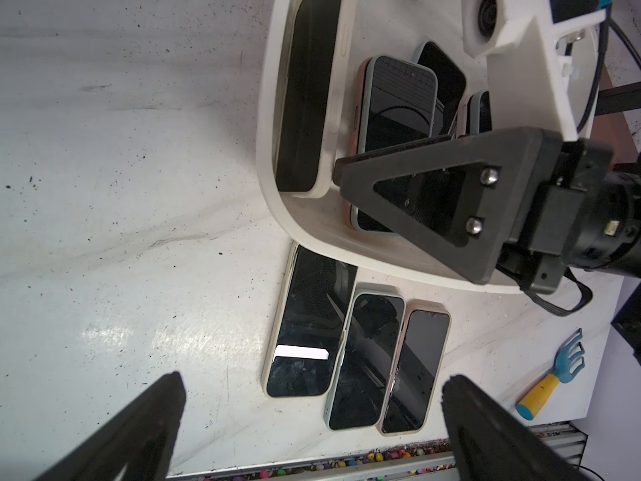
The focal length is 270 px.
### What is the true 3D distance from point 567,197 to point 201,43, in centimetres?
24.8 centimeters.

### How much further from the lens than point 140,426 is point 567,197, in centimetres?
4.1 centimeters.

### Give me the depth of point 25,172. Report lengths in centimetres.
17.3 centimeters.

